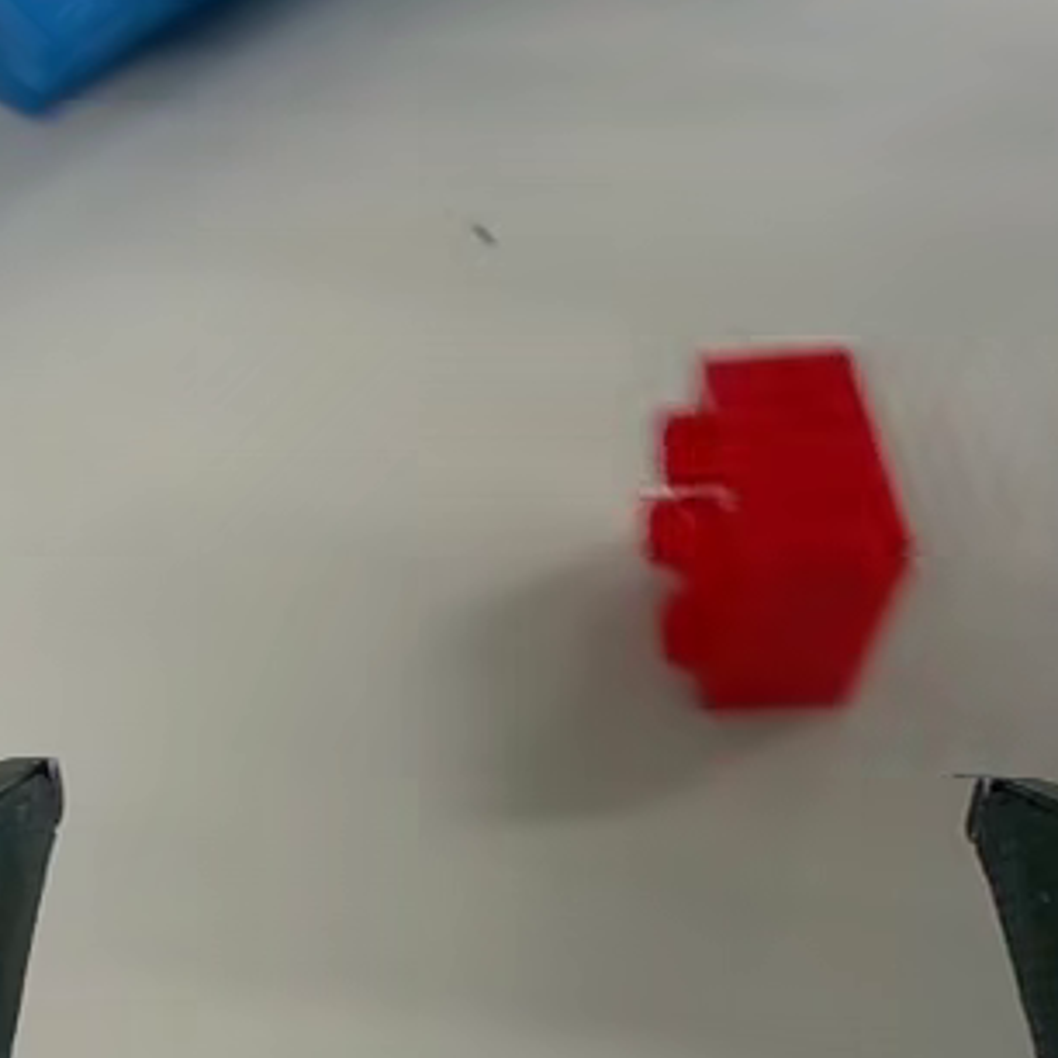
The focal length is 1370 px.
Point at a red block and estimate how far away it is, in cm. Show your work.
Pixel: (776, 516)
Edge pixels: (768, 353), (786, 701)
Size in pixels = √((786 − 768)² + (701 − 353)²) = 348 px
Real size ≈ 4.2 cm
Distance from the camera = focal length × real size / size in pixels = 1370 × 4.2 / 348 = 16.5 cm
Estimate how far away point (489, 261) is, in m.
0.211
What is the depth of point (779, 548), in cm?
14.9
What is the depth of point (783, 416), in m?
0.159
